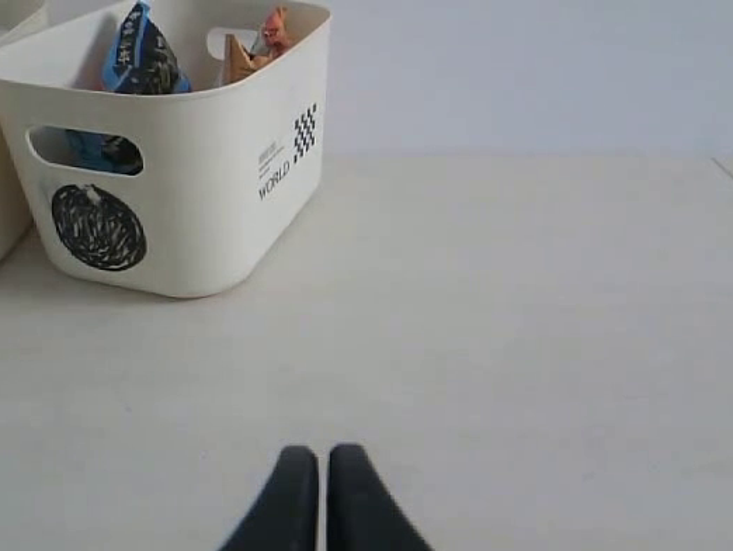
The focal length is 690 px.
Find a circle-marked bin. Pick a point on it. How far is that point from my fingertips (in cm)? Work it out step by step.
Where the fingertips would meet: pixel (329, 492), depth ≈ 12.0 cm
Circle-marked bin: pixel (186, 228), depth ≈ 42.9 cm
Ahead = object depth - fingertip depth = 42.9 - 12.0 = 30.9 cm
Right of the fingertips ≈ -9.0 cm
Down from the fingertips ≈ -8.1 cm
Total distance = √(ahead² + right² + down²) = √(30.9² + (-9.0)² + (-8.1)²) = 33.2 cm
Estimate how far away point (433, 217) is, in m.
0.57
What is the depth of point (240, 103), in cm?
40.0
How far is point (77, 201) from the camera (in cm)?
43.5
